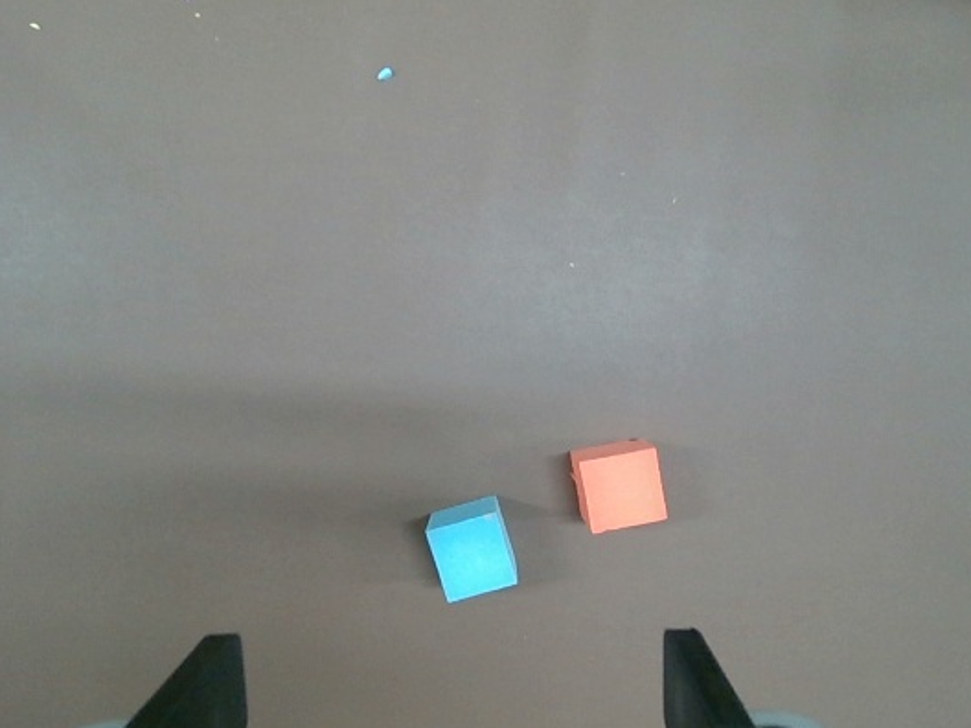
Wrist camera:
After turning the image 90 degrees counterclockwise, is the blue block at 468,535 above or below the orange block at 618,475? below
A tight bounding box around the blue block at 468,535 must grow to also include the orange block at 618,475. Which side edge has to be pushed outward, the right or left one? right
